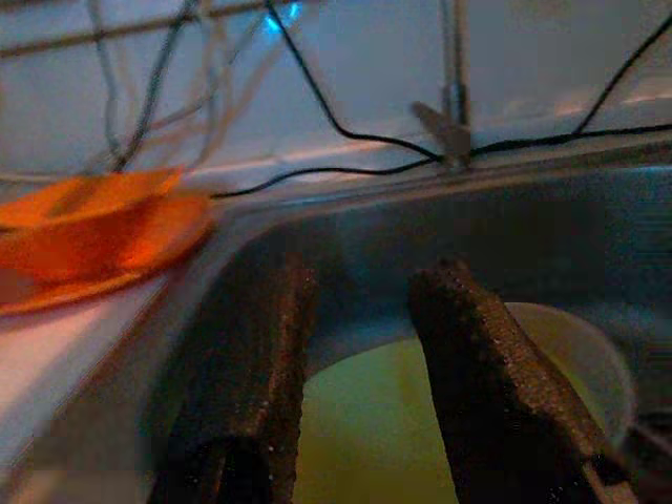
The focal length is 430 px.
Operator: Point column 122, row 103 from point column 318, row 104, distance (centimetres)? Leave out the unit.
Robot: 23.3
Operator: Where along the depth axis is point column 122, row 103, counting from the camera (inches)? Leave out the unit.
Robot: 19.5
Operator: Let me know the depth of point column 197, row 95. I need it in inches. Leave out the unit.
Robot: 19.0
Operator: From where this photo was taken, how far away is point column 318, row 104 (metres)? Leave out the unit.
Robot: 0.492
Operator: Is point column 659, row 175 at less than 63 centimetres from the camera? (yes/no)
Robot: Yes.
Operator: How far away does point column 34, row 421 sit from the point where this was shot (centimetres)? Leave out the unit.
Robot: 19.6
